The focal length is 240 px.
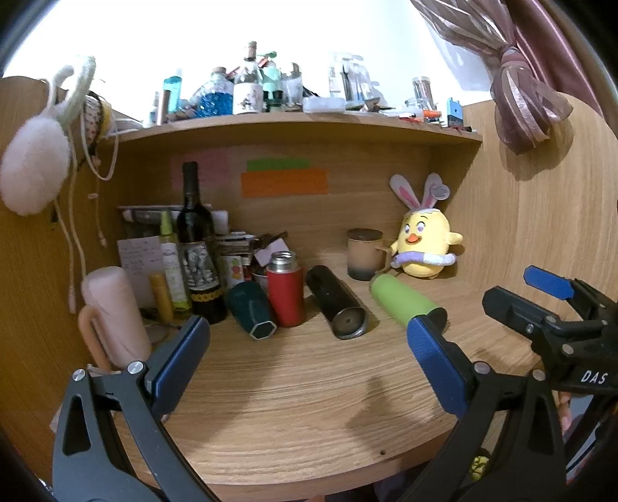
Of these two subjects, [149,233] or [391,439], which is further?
[149,233]

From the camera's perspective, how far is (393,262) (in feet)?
1.903

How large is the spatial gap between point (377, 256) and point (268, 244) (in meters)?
0.253

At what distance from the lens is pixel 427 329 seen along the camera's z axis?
0.090 meters

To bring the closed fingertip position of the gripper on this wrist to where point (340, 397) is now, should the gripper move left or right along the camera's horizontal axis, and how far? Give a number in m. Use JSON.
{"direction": "right", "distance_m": 0.038}

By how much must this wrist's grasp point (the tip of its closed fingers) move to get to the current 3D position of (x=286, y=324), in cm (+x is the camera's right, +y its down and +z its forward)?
(-3.9, 9.4, 26.9)

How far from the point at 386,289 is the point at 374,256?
0.140 metres

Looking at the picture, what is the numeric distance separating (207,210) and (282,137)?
0.711 feet

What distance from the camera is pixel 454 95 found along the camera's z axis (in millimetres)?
470

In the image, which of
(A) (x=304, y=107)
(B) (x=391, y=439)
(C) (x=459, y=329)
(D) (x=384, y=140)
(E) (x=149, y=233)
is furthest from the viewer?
(D) (x=384, y=140)

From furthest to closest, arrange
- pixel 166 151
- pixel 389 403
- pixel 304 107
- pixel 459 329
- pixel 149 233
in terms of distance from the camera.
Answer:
pixel 166 151
pixel 149 233
pixel 459 329
pixel 304 107
pixel 389 403

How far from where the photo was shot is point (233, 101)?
32.5 centimetres

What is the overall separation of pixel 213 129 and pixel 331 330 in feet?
1.264

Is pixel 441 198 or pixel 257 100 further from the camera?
pixel 441 198

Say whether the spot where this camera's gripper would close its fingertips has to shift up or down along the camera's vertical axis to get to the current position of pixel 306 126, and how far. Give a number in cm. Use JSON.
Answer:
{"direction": "up", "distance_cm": 24.3}

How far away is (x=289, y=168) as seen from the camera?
0.544m

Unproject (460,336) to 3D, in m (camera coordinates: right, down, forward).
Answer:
(0.259, 0.147, 0.327)

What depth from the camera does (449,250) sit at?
565 millimetres

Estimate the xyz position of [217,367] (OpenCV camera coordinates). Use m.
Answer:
(-0.133, 0.171, 0.298)

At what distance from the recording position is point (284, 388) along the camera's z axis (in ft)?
0.871

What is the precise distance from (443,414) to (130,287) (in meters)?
0.444

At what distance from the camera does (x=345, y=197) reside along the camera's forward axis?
1.945 ft

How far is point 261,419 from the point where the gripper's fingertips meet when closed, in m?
0.187

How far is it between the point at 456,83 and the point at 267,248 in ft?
2.260

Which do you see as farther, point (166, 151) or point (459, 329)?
point (166, 151)

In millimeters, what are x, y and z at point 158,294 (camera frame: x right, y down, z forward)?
(-290, 84, 385)

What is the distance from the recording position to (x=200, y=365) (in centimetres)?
29.8
